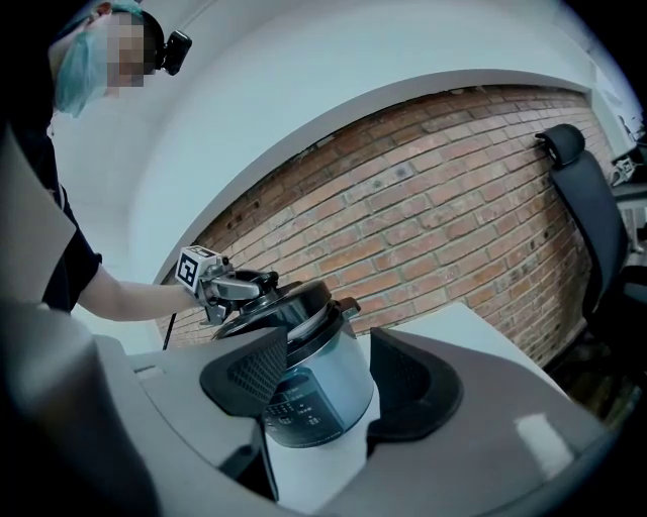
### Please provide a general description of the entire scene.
A person wearing a face mask and a head-mounted camera reaches toward a silver and black electric cooker on a white surface, using a hand-held gripper that carries a black-and-white marker cube. The jaws of another gripper are visible in the foreground on either side of the cooker. A brick wall set beneath a white arch and a black office chair appear in the background.

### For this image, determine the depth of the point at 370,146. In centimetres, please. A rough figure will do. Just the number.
44

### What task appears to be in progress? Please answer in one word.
Cooking

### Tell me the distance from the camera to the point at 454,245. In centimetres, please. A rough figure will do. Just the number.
39

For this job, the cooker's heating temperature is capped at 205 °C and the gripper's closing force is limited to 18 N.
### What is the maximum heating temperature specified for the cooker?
205 °C

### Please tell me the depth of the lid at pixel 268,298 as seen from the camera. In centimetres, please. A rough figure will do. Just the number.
24

